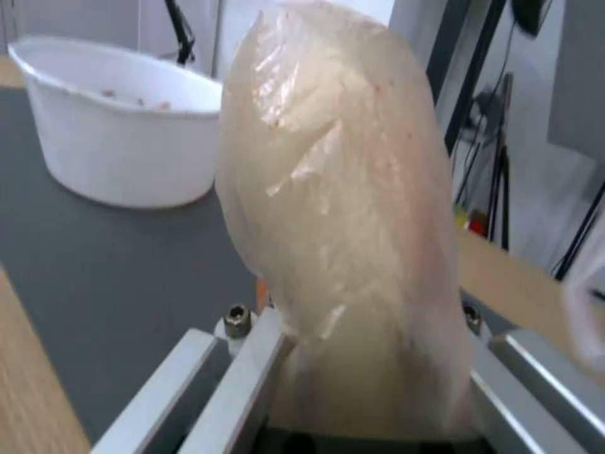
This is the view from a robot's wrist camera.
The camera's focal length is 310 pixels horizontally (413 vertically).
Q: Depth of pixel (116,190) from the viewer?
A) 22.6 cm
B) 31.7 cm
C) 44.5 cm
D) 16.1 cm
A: B) 31.7 cm
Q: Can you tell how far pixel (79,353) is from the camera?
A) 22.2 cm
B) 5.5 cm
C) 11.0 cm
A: A) 22.2 cm
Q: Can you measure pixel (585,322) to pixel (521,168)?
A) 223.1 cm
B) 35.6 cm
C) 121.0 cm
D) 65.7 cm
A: A) 223.1 cm
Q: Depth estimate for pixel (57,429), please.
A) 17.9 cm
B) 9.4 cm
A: A) 17.9 cm
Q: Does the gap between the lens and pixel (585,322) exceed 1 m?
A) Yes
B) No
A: B) No
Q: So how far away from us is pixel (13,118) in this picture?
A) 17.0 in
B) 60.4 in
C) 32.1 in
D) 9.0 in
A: A) 17.0 in
